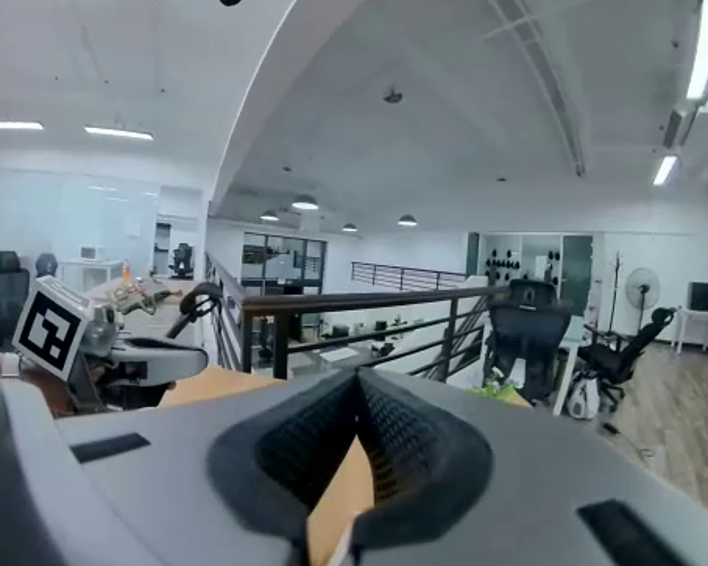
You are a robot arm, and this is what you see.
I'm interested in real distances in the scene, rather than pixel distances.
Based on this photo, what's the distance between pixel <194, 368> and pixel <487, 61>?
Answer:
3.22 m.
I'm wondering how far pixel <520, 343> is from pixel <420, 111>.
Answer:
3.23 m.
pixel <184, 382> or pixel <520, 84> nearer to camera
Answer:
Pixel <184, 382>.
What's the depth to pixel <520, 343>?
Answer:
1.34 m.
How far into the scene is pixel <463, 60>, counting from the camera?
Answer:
1.71 m.
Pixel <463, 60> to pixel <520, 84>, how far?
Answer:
0.81 m.
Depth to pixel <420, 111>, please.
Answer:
2.79 m.
